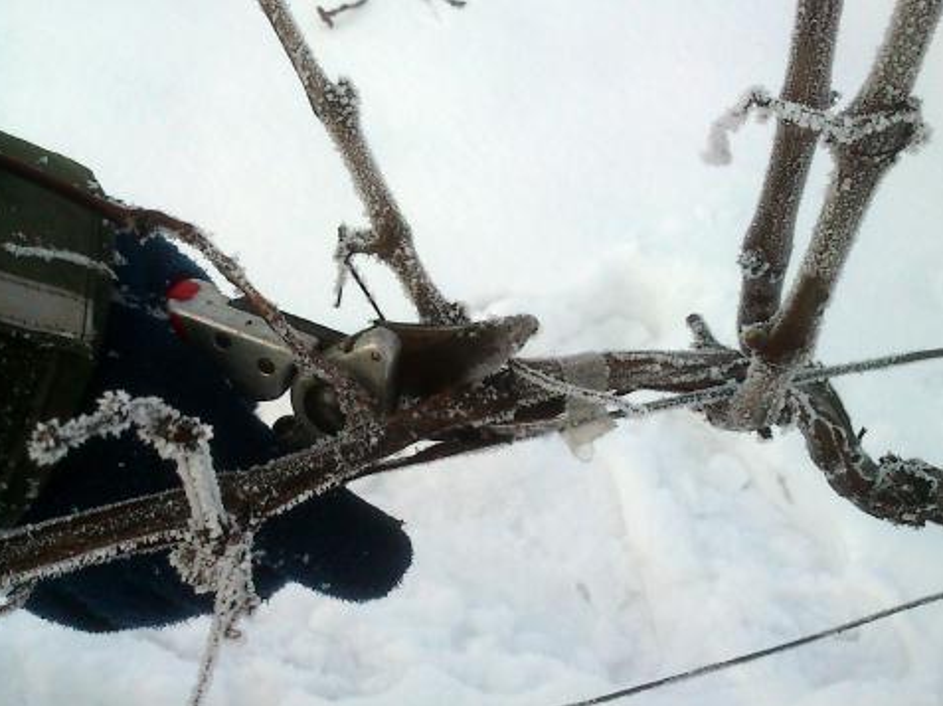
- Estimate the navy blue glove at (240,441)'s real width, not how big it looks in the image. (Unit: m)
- around 0.100 metres
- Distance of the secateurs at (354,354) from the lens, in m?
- around 0.401 metres
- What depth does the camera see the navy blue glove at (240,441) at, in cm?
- around 44.8 centimetres
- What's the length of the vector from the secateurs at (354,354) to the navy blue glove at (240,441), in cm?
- around 6.7 centimetres
